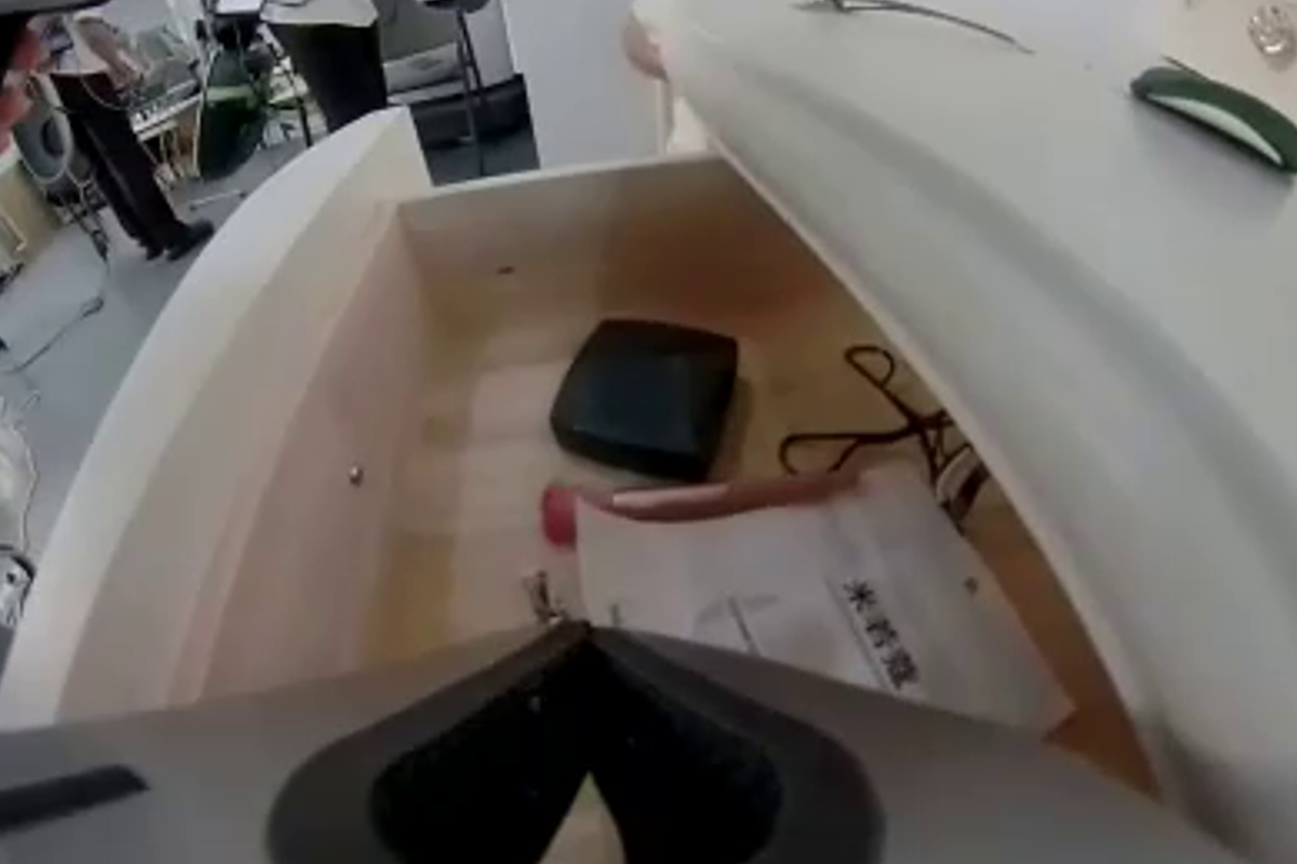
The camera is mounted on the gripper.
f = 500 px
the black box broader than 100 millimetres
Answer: No.
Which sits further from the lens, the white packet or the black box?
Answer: black box
